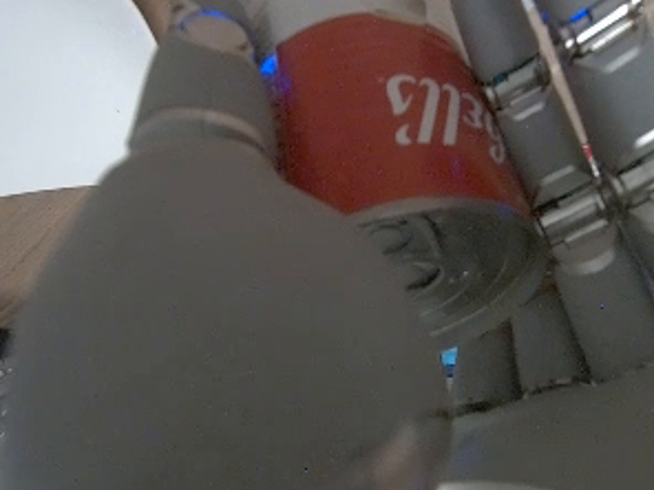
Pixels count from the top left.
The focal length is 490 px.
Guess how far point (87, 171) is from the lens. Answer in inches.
about 17 in
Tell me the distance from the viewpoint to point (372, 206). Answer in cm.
about 8 cm
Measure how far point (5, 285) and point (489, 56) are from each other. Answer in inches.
about 25 in
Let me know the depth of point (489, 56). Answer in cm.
about 10 cm
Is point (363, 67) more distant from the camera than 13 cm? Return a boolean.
false
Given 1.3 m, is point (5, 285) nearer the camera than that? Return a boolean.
true
